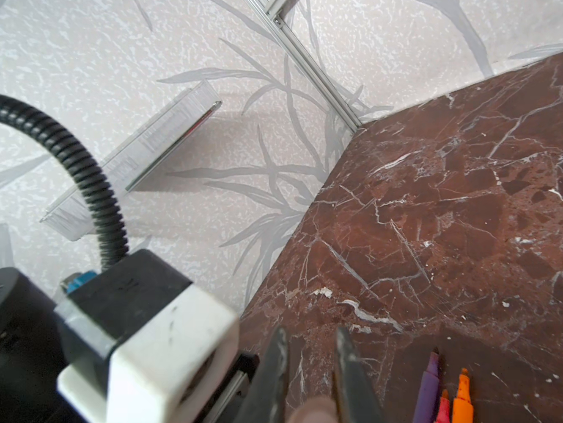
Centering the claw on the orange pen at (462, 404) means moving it 137 mm right and 187 mm down.
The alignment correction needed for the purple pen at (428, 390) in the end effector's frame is 118 mm right and 204 mm down.
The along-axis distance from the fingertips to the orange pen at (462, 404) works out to 74 mm.
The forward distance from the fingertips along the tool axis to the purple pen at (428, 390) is 94 mm.
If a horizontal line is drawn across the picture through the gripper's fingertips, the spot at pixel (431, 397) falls below it.
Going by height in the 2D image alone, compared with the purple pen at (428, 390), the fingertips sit higher.
